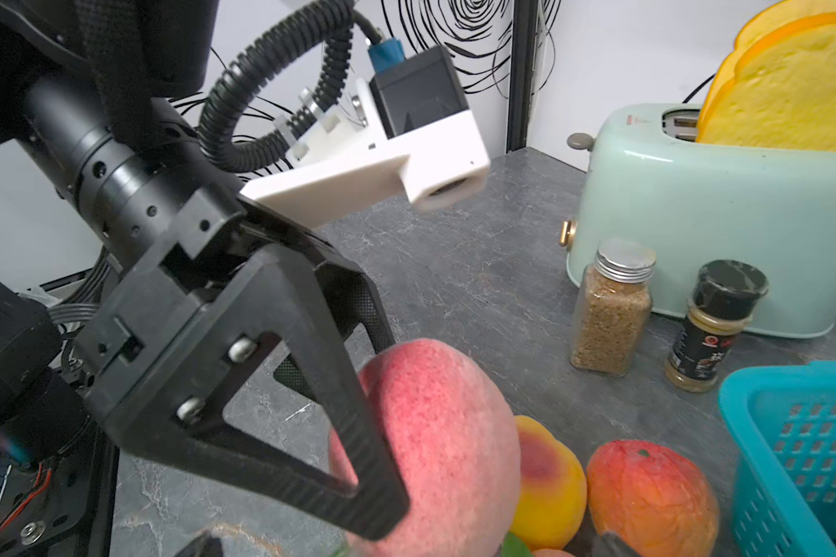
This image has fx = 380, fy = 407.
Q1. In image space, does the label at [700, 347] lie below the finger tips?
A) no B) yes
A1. A) no

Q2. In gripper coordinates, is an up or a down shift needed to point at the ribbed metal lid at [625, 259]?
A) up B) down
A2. B) down

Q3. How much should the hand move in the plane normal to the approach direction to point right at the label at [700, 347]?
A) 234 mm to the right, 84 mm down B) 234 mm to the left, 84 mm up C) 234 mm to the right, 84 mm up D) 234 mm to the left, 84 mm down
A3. A) 234 mm to the right, 84 mm down

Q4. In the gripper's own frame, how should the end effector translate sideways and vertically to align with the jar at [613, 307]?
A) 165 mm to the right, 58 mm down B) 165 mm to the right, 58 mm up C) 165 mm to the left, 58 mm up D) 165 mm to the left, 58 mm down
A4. A) 165 mm to the right, 58 mm down

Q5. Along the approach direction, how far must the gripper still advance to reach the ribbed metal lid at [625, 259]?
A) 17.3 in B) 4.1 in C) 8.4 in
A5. C) 8.4 in

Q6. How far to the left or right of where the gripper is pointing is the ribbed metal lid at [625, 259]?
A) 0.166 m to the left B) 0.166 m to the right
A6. B) 0.166 m to the right

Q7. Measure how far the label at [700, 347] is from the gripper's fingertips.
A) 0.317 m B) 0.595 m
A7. A) 0.317 m

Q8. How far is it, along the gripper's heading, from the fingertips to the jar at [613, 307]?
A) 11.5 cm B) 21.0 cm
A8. B) 21.0 cm

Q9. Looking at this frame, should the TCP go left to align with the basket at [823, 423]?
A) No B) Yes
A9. A) No

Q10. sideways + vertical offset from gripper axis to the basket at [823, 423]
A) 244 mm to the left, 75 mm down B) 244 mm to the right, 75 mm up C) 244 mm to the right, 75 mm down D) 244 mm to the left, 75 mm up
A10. C) 244 mm to the right, 75 mm down

